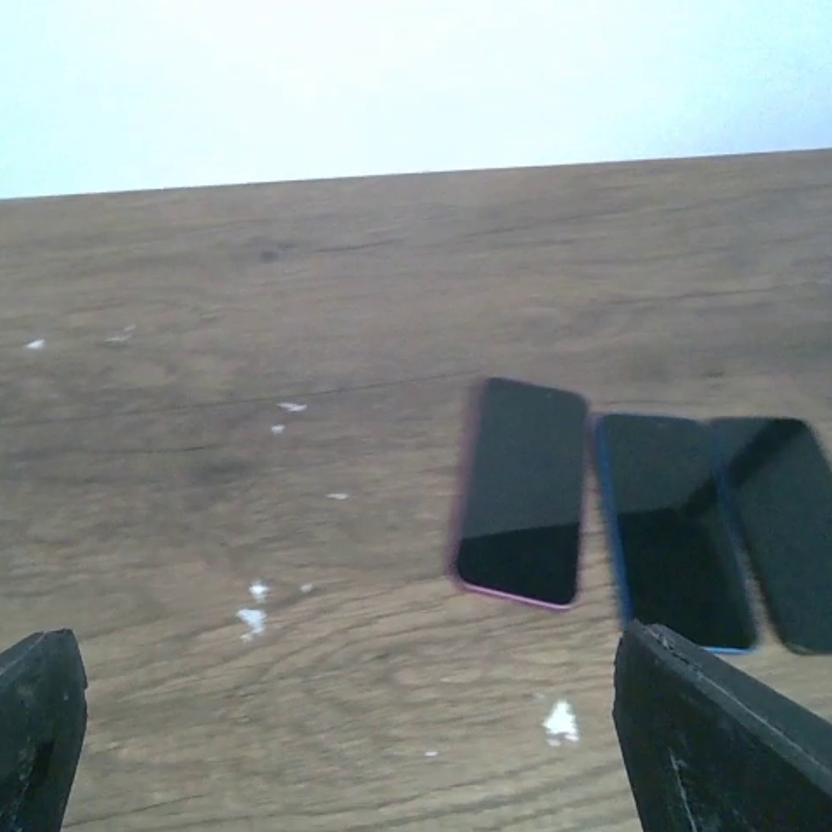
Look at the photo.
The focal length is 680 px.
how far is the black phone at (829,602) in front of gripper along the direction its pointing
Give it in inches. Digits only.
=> 9
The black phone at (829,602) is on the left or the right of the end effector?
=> right
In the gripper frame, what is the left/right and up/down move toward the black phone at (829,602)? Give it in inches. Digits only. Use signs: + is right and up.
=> [10, -7]
